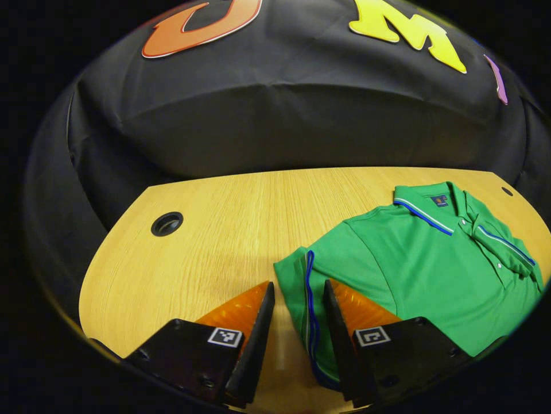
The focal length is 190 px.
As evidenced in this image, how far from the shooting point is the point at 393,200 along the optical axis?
21.3 cm

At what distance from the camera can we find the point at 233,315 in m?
0.092

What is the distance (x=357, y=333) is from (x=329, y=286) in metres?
0.065

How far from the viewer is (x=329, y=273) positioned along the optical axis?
0.478 feet

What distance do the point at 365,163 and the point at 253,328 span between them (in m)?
0.361

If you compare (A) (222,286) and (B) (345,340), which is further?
(A) (222,286)

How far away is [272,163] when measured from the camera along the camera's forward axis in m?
0.330

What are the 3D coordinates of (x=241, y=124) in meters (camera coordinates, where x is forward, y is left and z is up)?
(0.279, 0.062, 0.157)

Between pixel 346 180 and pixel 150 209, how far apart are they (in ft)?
1.084

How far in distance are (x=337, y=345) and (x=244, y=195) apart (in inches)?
9.04

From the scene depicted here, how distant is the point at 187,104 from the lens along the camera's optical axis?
0.244 metres

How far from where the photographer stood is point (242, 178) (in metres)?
0.310

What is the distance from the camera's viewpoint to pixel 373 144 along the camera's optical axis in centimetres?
29.9

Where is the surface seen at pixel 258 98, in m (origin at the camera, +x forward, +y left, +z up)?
(0.249, 0.034, 0.198)

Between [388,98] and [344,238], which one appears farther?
[388,98]

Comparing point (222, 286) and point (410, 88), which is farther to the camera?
point (410, 88)

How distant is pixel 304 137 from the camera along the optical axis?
0.296m

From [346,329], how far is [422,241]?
151mm

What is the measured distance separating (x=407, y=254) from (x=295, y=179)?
20.4 cm

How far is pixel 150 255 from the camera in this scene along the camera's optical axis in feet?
0.598

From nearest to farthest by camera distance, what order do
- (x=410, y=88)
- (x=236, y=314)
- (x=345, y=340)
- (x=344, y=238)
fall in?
(x=345, y=340), (x=236, y=314), (x=344, y=238), (x=410, y=88)

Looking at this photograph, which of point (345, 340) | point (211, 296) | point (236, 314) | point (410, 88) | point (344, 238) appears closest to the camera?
point (345, 340)

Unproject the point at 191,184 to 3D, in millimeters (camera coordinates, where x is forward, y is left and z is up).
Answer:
(314, 157, 47)
